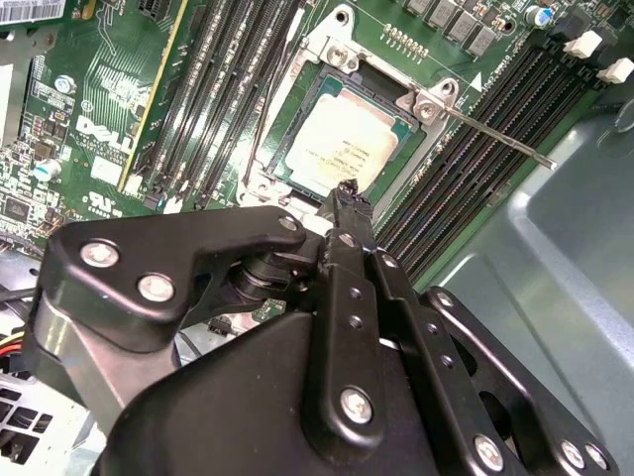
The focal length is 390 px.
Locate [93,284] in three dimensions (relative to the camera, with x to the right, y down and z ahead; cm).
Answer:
(-3.6, 0.8, 6.4)

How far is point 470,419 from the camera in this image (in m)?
0.071

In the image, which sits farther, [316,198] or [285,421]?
[316,198]

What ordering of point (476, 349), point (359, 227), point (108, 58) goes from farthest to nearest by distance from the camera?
1. point (108, 58)
2. point (359, 227)
3. point (476, 349)

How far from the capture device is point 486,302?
19.0 cm

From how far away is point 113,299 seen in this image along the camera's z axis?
6.3cm

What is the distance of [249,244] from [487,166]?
0.141 meters

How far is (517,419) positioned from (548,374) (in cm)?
6.6

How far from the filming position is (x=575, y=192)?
175 mm

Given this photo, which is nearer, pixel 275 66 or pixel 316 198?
pixel 275 66

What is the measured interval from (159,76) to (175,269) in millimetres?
95

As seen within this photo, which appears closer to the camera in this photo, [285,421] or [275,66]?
[285,421]

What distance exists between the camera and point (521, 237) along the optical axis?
18.7cm

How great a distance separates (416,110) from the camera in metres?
0.175

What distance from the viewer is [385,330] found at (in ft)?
0.341

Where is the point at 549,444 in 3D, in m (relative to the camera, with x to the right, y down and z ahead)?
(0.049, 0.044, 0.081)

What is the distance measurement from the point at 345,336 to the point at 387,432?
1.9cm

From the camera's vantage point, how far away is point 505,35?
16.3cm

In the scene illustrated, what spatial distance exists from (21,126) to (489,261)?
0.775ft

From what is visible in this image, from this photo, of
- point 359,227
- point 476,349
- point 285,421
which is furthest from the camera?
point 359,227

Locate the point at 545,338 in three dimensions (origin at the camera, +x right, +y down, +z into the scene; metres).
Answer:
(0.091, 0.040, 0.153)

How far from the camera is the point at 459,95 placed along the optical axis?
17.6 centimetres

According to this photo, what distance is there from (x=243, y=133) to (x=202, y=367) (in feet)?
0.456
